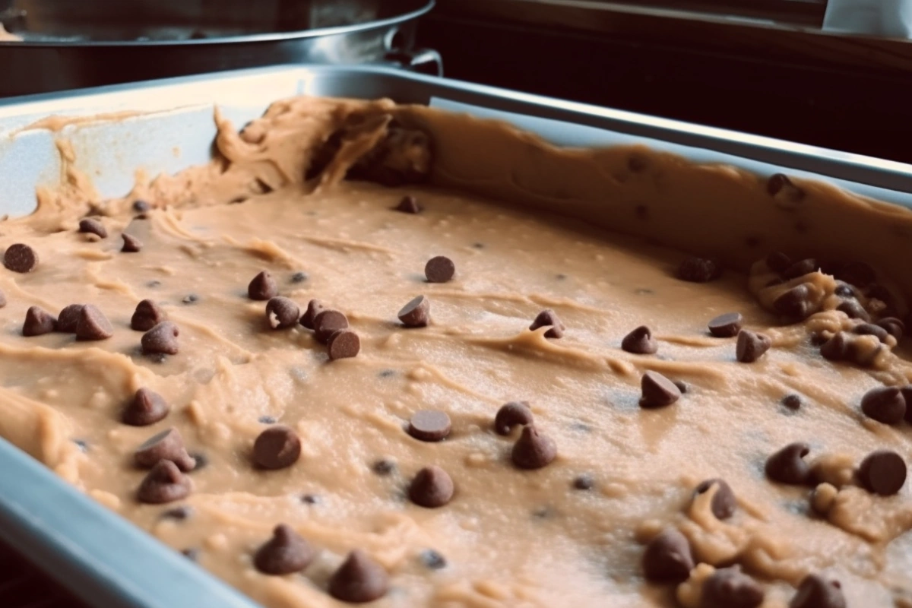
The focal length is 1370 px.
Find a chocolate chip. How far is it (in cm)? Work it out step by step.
Pixel: (283, 552)
Endpoints: (254, 562), (309, 545)
Apparent size = √((309 − 254)² + (562 − 545)²) = 58 px
Actual size ≈ 1.0 cm
Depth = focal length × actual size ÷ apparent size = 1370 × 1.0 ÷ 58 = 23.6 cm
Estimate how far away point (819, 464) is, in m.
0.27
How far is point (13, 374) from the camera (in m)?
0.30
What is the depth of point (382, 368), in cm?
30.8
